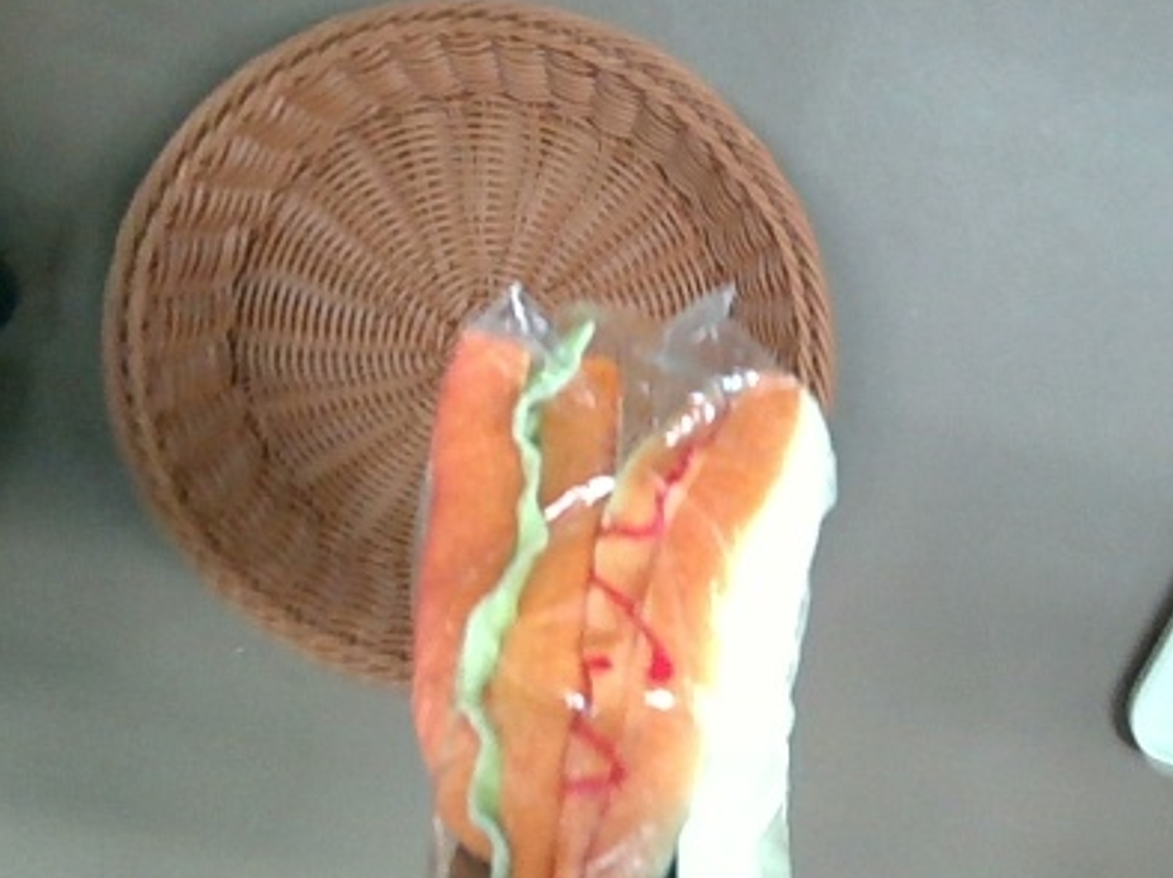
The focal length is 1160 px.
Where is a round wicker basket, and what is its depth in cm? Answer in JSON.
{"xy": [415, 159], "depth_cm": 48.1}
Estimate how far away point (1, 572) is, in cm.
51.6
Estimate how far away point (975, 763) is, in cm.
61.1
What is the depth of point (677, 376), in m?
0.173
